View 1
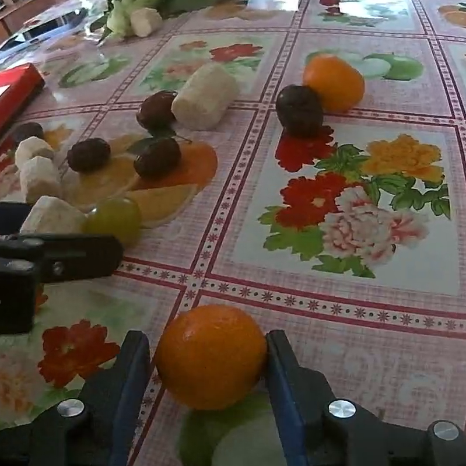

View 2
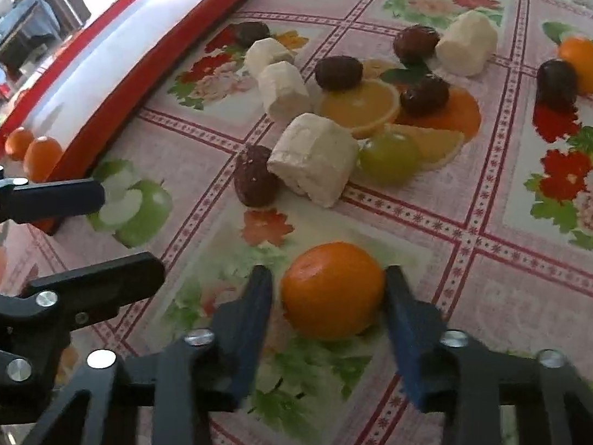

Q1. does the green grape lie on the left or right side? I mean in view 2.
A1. right

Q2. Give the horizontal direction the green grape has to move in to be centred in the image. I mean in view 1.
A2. right

